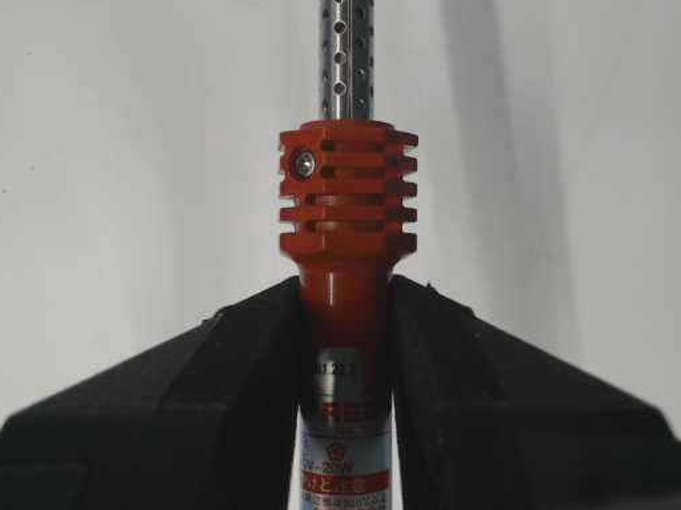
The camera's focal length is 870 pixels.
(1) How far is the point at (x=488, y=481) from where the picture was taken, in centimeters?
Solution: around 7.3 cm
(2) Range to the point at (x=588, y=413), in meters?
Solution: around 0.082 m
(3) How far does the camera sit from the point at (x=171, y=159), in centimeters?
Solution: around 20.4 cm
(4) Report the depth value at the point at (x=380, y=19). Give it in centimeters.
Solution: around 19.7 cm
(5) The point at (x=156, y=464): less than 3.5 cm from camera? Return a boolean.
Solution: false
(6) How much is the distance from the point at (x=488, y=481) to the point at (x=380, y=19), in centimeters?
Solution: around 14.4 cm
